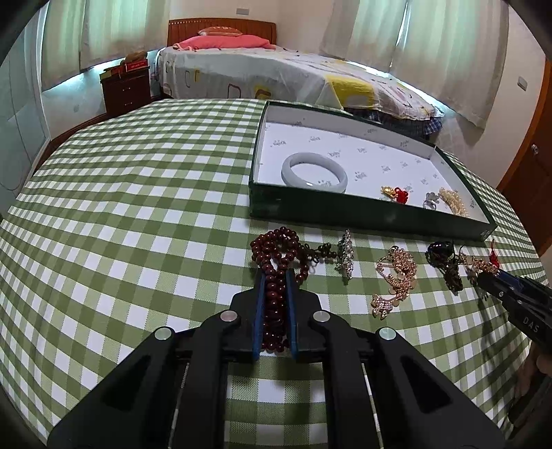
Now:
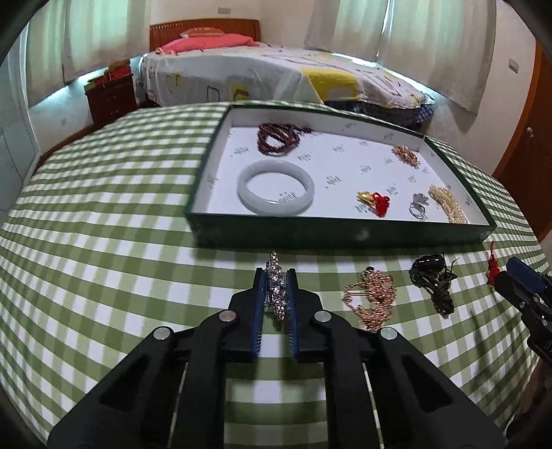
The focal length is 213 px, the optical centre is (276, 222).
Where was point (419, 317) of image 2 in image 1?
[435, 291]
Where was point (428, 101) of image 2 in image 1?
[437, 114]
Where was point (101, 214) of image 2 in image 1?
[143, 186]
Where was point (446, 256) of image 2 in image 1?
[454, 245]
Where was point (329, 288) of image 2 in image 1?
[365, 259]
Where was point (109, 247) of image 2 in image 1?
[155, 215]
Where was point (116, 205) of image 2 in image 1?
[159, 179]
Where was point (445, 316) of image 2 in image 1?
[455, 293]
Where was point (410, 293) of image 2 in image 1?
[427, 270]
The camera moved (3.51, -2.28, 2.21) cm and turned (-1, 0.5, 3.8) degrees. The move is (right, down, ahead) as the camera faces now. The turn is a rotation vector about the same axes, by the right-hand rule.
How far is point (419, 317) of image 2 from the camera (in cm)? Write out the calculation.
In image 1: (435, 291)
Lens distortion: too large to triangulate
Estimated depth ≈ 12.0 cm
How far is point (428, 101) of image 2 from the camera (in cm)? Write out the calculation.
In image 1: (437, 114)
Lens distortion: too large to triangulate
Estimated depth ≈ 103.9 cm
